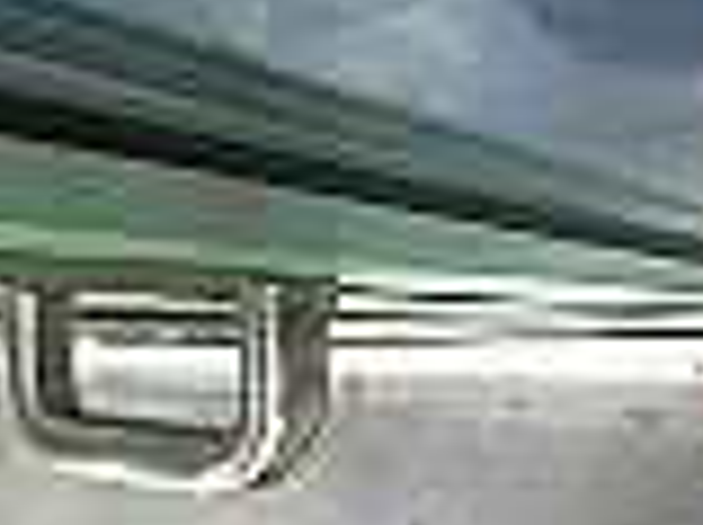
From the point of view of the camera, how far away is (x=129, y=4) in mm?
178

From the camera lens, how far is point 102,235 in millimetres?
211

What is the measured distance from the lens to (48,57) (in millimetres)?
193

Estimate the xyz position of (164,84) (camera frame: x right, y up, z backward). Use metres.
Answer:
(-0.052, 0.049, -0.219)

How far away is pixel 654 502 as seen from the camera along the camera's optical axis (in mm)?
1138

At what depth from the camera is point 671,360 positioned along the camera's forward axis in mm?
1130

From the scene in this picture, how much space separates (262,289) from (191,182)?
0.050 meters

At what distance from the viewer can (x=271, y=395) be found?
251 mm

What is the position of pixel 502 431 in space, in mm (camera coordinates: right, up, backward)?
(236, -267, -1286)

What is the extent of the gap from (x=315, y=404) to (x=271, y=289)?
4.0cm

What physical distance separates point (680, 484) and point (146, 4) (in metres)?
1.116

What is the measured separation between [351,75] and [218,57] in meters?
0.039

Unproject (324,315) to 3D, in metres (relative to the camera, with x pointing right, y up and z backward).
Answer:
(-0.010, -0.018, -0.276)

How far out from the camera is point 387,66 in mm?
236

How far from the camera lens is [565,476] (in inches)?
48.01

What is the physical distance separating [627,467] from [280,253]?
1.041 metres

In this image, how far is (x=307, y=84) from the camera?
0.227m
